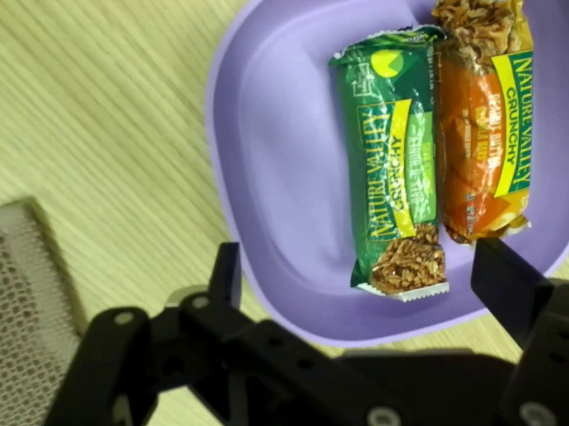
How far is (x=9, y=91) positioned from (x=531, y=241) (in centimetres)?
27.5

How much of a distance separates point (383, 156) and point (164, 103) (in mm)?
105

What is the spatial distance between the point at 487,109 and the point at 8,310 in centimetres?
24.8

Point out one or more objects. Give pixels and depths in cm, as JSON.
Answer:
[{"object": "purple tray", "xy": [284, 178], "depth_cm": 22.2}]

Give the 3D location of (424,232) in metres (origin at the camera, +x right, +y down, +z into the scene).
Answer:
(0.069, 0.010, 0.215)

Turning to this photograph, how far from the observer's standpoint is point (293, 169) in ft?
0.73

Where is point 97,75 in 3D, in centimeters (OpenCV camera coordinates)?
(-8.5, -6.3, 19.4)

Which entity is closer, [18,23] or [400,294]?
[18,23]

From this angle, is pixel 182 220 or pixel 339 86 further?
pixel 182 220

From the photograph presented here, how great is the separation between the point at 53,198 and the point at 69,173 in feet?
0.05

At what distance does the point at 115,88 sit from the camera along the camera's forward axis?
0.646 feet

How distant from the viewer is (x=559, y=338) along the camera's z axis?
0.295 ft

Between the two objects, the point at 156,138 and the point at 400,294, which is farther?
the point at 400,294

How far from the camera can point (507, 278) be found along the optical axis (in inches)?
5.31

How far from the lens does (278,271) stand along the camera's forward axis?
0.23 metres

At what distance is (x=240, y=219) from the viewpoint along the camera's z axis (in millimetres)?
201

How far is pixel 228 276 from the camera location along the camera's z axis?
128 millimetres

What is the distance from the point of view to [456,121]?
0.20 metres
